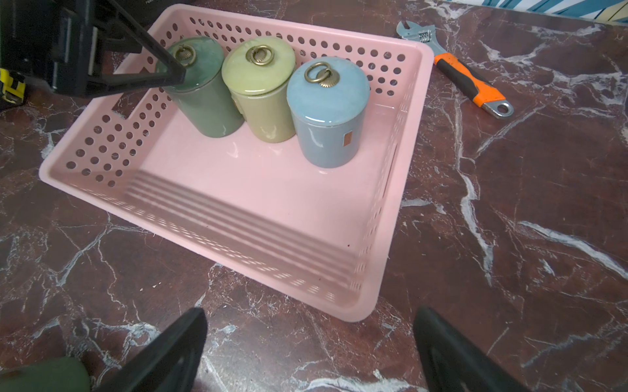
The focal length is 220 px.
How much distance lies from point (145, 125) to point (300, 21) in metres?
0.30

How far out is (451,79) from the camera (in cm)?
30.5

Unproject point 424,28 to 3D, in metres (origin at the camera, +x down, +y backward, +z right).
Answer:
(-0.230, -0.330, 0.174)

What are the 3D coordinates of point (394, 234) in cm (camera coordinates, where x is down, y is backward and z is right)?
(4.3, -24.6, 9.6)

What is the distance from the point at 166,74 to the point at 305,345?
26.9 cm

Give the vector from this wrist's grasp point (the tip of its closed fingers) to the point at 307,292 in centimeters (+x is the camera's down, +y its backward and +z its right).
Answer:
(1.9, -7.0, -0.1)

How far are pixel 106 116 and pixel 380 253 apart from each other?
32.8 centimetres

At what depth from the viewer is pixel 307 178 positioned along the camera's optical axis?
0.28m

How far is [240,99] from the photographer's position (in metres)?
0.24

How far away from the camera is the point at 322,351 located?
215 millimetres

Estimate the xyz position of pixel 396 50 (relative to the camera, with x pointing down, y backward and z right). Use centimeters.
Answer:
(-14.3, -23.8, 9.5)

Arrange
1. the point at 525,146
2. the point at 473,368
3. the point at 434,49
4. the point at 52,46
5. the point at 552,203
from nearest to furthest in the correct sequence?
1. the point at 473,368
2. the point at 52,46
3. the point at 552,203
4. the point at 525,146
5. the point at 434,49

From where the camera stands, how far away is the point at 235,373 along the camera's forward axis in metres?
0.22

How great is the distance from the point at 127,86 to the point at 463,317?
1.145ft

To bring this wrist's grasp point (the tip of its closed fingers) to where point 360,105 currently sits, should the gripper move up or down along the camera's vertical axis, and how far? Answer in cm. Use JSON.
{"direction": "up", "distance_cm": 12.6}

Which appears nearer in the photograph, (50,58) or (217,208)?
(50,58)

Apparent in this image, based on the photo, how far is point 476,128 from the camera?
28.0 centimetres

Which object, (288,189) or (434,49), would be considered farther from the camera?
(434,49)

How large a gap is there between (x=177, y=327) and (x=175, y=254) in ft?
0.71

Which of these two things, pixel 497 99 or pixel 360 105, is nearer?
pixel 360 105

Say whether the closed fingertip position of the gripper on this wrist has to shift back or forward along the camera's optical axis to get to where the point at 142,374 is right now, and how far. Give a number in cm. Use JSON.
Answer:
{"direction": "back", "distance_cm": 3.3}

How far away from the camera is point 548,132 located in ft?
0.88

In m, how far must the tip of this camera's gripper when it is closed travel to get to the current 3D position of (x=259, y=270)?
0.09

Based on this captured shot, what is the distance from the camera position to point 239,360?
0.22 meters

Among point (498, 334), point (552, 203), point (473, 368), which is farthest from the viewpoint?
point (552, 203)

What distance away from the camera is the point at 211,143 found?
31.1cm

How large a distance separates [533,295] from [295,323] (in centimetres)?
23.3
